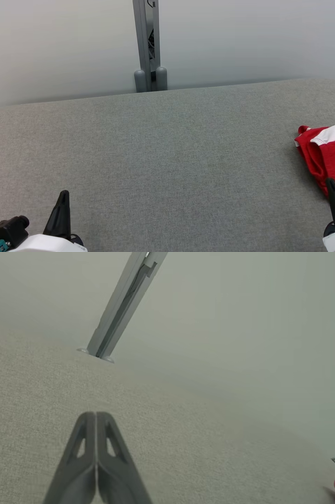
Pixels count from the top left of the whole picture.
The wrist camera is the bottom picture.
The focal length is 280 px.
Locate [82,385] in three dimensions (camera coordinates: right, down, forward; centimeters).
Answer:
(-10.9, 0.9, 34.8)

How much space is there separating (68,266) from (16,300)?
0.495 ft

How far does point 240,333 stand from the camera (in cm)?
83.6

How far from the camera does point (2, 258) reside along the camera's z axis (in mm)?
575

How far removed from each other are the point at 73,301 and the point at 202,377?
0.437 metres

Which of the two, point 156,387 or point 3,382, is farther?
point 156,387

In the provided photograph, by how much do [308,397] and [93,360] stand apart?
80.4 centimetres

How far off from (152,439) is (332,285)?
707 millimetres

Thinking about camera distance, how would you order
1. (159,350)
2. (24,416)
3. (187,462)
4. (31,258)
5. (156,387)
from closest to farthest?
(24,416)
(187,462)
(156,387)
(31,258)
(159,350)

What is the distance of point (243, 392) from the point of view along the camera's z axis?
951 millimetres

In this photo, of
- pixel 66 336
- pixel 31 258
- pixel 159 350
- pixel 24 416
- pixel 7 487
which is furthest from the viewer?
pixel 159 350

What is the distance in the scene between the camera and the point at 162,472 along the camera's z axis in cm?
29.6

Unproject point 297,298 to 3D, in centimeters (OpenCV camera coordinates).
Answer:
(32.1, -20.1, 81.5)

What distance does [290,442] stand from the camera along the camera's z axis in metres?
0.623

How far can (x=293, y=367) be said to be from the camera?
0.932 metres

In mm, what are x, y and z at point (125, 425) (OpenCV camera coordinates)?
(-49, 54, 326)

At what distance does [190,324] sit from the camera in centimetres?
79.1

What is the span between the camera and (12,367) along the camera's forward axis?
29.8cm

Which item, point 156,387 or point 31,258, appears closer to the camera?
point 156,387

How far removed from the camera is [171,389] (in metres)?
0.506

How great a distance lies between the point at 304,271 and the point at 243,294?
0.147 metres

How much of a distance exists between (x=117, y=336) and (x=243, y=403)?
0.471m

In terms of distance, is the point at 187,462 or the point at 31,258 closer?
the point at 187,462
